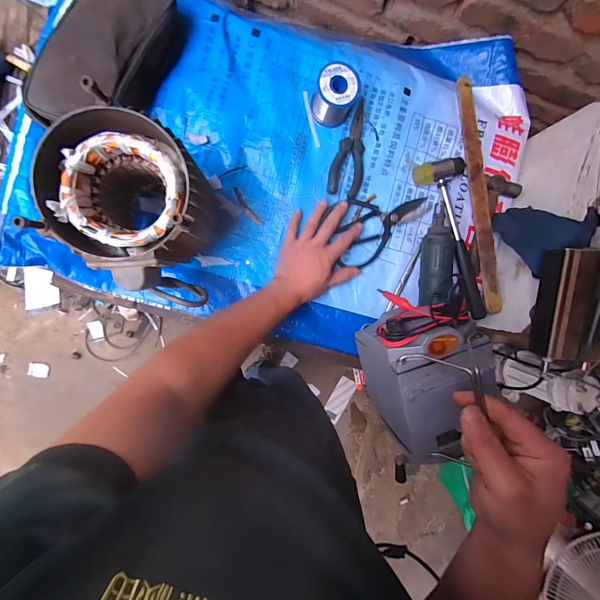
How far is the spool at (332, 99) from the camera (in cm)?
48.8
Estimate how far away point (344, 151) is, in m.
0.507
